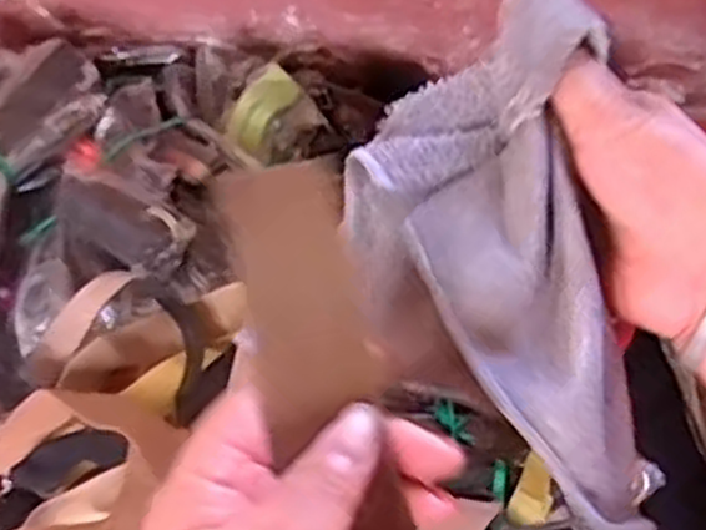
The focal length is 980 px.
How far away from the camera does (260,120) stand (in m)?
1.019

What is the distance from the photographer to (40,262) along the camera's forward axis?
3.183 ft

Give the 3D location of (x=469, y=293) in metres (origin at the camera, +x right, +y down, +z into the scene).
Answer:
(0.041, 0.010, 0.337)

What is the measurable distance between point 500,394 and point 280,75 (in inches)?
30.38

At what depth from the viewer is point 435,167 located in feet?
1.188

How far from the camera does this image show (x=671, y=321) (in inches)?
13.18

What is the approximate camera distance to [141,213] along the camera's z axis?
2.983 ft

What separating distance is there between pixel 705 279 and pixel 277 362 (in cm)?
14.5

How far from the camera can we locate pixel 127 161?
96.7 cm

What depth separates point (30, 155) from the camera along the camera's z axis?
1012 mm

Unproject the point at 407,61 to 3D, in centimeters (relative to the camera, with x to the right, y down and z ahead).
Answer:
(6.5, -22.2, 113.2)

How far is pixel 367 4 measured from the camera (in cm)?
107.9

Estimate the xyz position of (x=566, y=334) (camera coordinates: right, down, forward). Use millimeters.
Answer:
(74, 24, 329)

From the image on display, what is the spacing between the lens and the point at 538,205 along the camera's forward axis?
0.337 meters

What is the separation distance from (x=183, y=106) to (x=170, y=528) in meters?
0.811
